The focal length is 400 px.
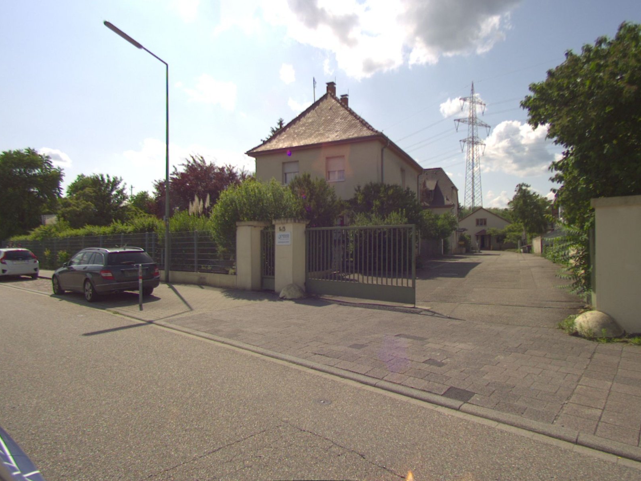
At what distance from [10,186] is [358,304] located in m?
43.5

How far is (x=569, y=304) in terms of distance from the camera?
9.95m

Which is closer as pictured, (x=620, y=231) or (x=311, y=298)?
(x=620, y=231)

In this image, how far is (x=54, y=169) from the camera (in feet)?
141

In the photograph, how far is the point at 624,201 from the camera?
6.32 meters

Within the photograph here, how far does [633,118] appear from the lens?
6319 mm

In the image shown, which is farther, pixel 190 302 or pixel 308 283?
pixel 308 283

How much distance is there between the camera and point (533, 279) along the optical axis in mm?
14740

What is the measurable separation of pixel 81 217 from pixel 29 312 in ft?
127

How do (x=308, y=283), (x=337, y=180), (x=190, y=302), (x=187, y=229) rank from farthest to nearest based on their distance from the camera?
(x=337, y=180), (x=187, y=229), (x=308, y=283), (x=190, y=302)

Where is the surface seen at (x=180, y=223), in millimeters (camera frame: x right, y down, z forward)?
(-5712, -680, 16207)

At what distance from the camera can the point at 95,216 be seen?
46501mm

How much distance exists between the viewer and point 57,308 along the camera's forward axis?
970 cm

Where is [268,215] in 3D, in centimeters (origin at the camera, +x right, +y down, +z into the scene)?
(-184, -85, 1413)

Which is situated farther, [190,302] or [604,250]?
[190,302]

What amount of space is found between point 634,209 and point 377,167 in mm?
16313

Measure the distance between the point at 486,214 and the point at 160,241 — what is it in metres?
70.1

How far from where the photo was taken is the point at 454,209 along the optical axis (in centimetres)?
5558

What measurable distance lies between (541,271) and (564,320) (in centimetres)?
1072

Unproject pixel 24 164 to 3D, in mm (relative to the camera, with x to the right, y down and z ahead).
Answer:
(-29420, -7277, 39357)

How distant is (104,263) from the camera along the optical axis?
1074cm

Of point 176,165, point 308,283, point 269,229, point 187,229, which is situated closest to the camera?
point 308,283

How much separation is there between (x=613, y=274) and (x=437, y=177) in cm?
5082
